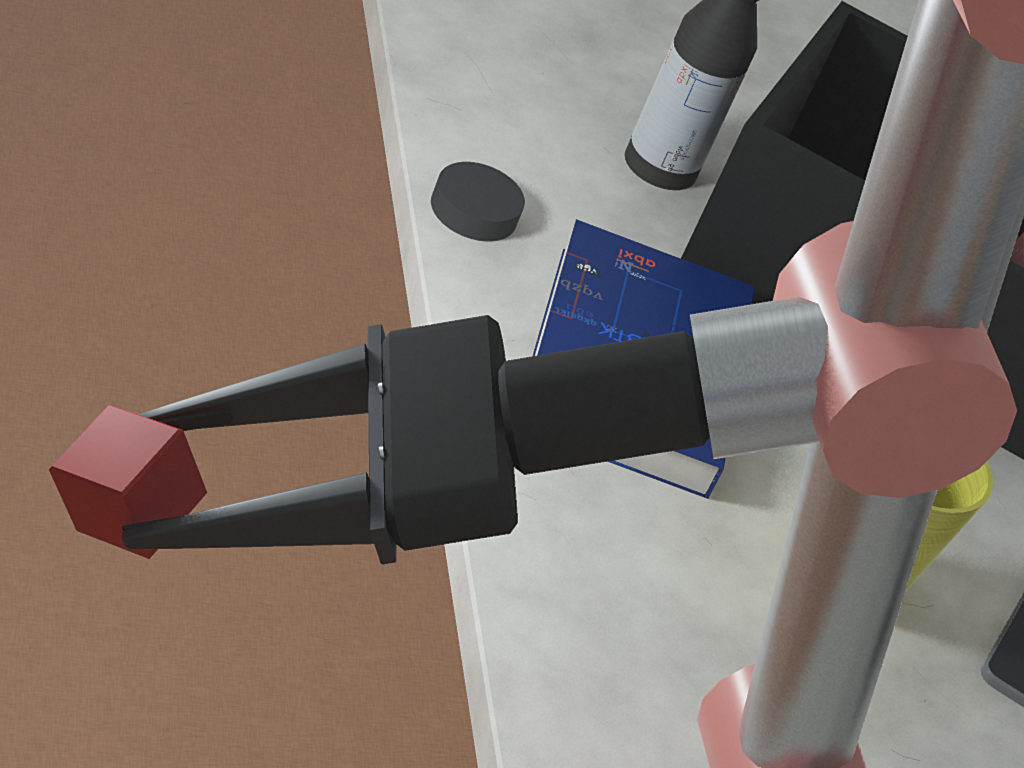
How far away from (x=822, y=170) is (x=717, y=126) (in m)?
0.135

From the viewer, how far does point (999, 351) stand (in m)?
1.437

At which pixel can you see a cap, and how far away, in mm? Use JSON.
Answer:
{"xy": [477, 201], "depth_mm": 1459}

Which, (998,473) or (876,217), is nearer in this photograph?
(876,217)

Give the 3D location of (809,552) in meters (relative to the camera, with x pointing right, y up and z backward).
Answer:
(0.122, -0.069, -0.939)

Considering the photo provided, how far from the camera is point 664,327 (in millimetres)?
1411

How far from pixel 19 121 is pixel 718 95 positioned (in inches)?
43.17

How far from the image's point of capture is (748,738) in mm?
1038

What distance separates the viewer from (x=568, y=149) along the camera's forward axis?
1.562 meters

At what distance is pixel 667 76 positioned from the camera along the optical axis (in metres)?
1.520

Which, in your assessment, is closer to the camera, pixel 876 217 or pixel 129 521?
pixel 876 217

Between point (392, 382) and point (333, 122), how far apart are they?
173.4 centimetres

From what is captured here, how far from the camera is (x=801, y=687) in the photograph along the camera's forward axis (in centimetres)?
98.8

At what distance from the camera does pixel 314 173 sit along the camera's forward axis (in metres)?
2.483

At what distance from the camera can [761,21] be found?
5.792 ft

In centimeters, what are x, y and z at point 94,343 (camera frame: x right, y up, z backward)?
(-39.9, 3.9, -218.9)

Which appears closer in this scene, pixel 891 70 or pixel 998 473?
pixel 998 473

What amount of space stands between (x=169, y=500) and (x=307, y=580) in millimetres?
1207
